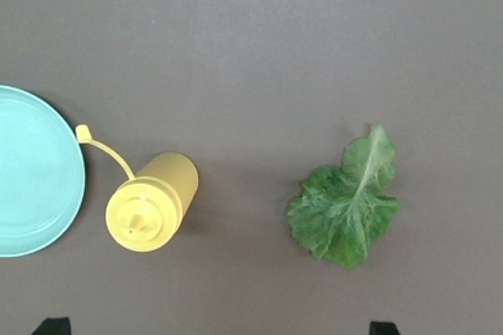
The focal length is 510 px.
With x increasing rightward, is the step dx from the image centre to the yellow plastic squeeze bottle at x=146, y=207 positive?
1. yes
2. no
Answer:
2
If this photo were flipped horizontally, left to right, would the yellow plastic squeeze bottle at x=146, y=207 be on the left or right side of the leaf?
1. right
2. left
Answer:
1
Would pulling the leaf to the left bring it closer to the centre of the photo?
1. yes
2. no
Answer:
1
